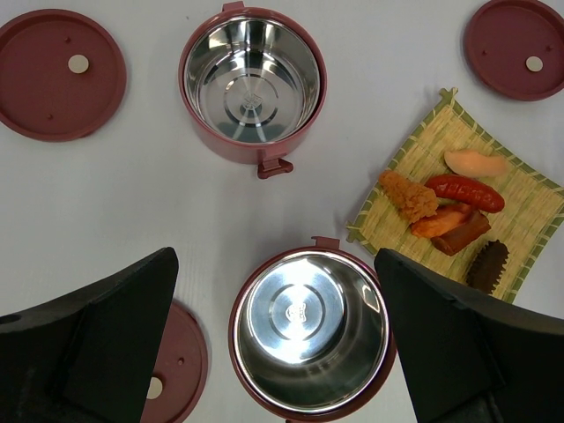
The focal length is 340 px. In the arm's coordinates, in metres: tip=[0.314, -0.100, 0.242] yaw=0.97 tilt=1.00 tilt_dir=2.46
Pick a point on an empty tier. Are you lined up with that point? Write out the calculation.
Empty tier: pixel (308, 330)
Where the gripper would land if lowered straight down: (254, 259)
Gap right in the picture ≈ 0.059 m
Gap up in the picture ≈ -0.076 m
Picture right, in the arm's axes = (cos(yaw), sin(yaw)) = (cos(0.97), sin(0.97)) = (0.565, 0.825)
Picture up, in the arm's axes = (-sin(yaw), cos(yaw)) = (-0.825, 0.565)
Move = gap right × picture right + gap up × picture up = 0.059 × (0.565, 0.825) + (-0.076) × (-0.825, 0.565) = (0.096, 0.006) m
New position = tip + move = (0.314, -0.100) + (0.096, 0.006) = (0.410, -0.094) m
Distance to move = √(0.096² + 0.006²) = 0.096 m
Lined up (within 0.02 m)? 0.096 ≥ 0.02, so no
